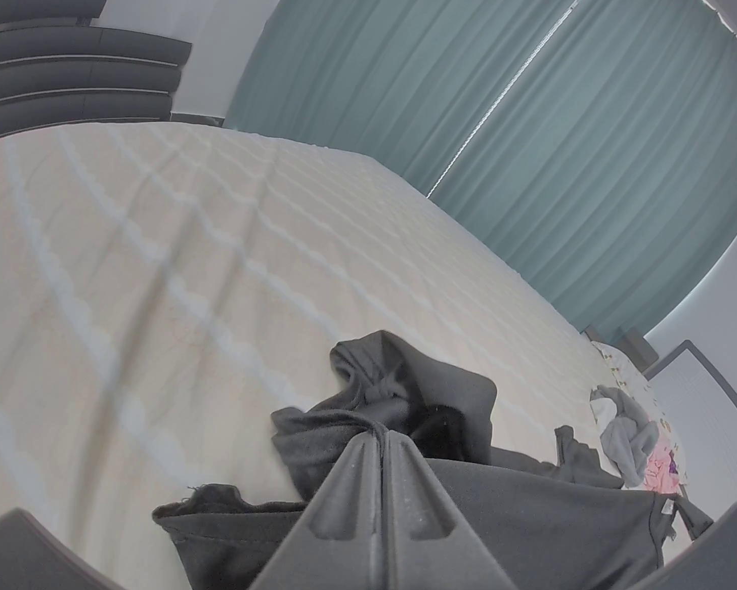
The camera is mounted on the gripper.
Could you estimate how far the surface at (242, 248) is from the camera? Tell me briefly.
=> In camera coordinates, the surface at (242, 248) has a depth of 9.3 inches.
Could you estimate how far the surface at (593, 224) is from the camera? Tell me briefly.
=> In camera coordinates, the surface at (593, 224) has a depth of 44.3 inches.
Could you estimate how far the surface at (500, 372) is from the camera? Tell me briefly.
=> In camera coordinates, the surface at (500, 372) has a depth of 12.9 inches.
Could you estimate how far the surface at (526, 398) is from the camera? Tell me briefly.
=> In camera coordinates, the surface at (526, 398) has a depth of 12.5 inches.
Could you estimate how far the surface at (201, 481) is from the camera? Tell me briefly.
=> In camera coordinates, the surface at (201, 481) has a depth of 3.8 inches.
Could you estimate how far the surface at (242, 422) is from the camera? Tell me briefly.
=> In camera coordinates, the surface at (242, 422) has a depth of 5.2 inches.
